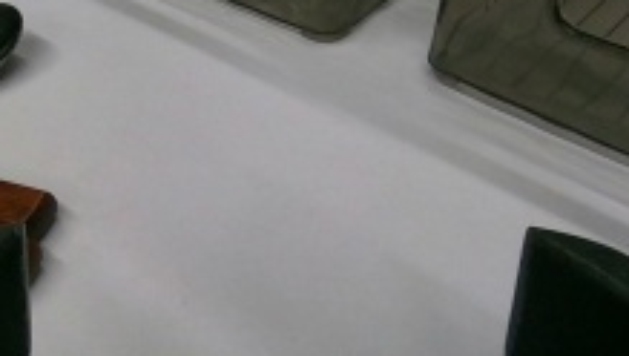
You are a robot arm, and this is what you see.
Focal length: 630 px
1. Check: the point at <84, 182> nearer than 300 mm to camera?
yep
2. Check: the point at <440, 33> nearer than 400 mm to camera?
yep
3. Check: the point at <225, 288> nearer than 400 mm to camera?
yep
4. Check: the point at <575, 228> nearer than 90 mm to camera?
nope
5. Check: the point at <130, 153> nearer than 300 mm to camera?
yep
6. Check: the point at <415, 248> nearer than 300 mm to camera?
yep
